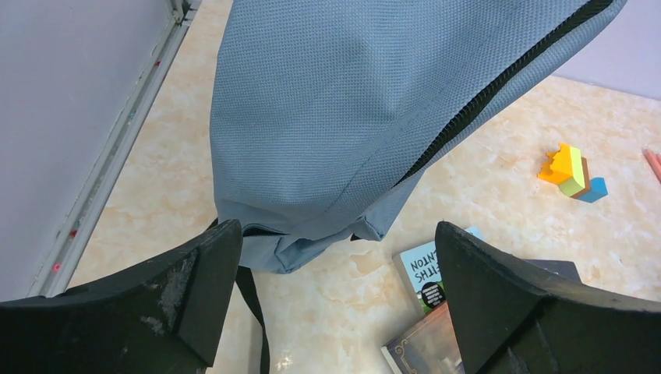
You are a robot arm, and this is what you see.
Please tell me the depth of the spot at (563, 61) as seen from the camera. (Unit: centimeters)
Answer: 11.4 cm
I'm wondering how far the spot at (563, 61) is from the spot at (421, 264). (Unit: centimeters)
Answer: 33.5 cm
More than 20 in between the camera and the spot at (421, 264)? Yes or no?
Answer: No
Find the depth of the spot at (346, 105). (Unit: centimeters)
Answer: 13.8 cm
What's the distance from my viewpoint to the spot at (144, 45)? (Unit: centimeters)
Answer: 55.0 cm
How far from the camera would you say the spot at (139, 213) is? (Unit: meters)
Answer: 0.403 m
